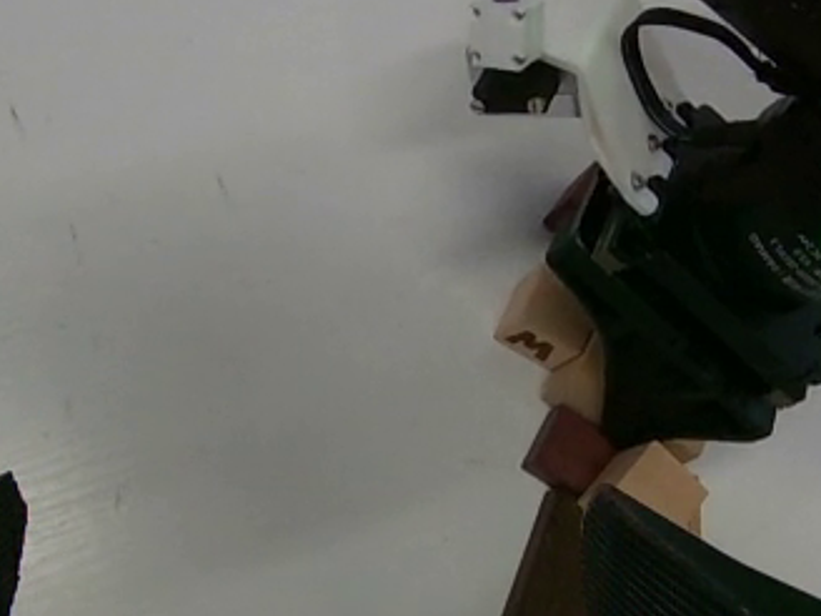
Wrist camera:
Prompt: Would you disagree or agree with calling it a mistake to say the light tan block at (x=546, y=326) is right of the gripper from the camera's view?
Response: disagree

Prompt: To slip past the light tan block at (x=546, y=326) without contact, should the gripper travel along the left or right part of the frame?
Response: left

